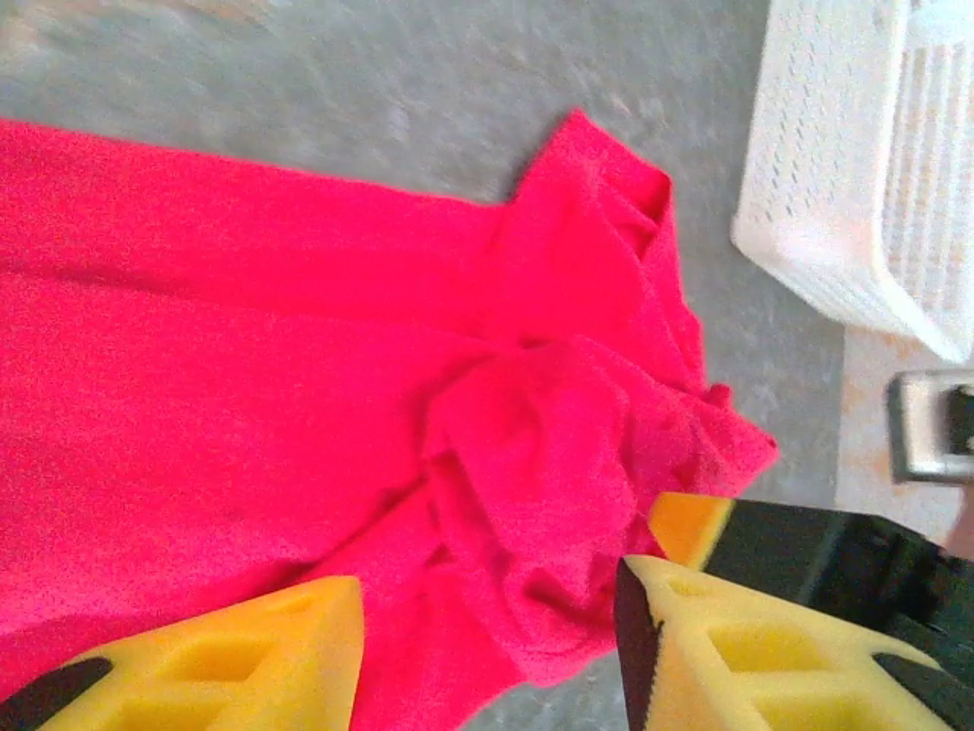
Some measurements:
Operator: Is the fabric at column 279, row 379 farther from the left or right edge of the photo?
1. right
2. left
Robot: 1.
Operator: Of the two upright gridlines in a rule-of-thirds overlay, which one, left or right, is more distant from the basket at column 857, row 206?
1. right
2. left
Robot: 2.
